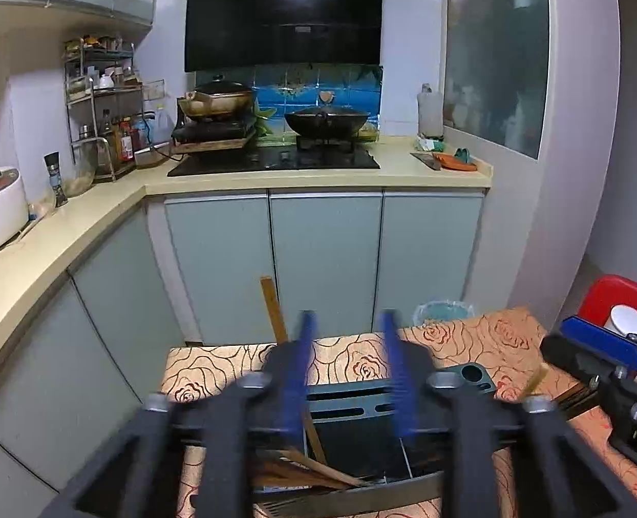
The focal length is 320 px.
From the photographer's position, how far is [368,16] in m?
1.029

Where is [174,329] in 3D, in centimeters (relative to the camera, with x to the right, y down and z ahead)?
(-59.7, 29.4, 118.6)

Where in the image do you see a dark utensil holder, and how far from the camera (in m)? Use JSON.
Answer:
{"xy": [346, 398], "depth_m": 0.221}

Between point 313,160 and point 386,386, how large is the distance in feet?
3.189

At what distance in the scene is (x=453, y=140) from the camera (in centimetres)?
122.5

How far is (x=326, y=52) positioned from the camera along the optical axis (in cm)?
111.6

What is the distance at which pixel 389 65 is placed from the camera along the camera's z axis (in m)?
1.242

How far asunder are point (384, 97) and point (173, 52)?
1.051m

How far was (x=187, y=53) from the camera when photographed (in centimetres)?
106.5

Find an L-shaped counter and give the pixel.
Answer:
(39, 252)

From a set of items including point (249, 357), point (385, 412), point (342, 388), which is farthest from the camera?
point (249, 357)

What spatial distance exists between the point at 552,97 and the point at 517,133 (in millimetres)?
207

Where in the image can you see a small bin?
(443, 314)

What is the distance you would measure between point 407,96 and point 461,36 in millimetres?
409

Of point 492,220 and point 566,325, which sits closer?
point 566,325

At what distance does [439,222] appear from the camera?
3.427 feet

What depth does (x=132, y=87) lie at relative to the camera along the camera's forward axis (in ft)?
3.554

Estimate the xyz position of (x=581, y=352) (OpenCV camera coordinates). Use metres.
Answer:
(0.125, 0.048, 0.108)

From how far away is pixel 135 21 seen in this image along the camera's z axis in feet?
2.973

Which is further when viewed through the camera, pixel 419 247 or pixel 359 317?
pixel 359 317
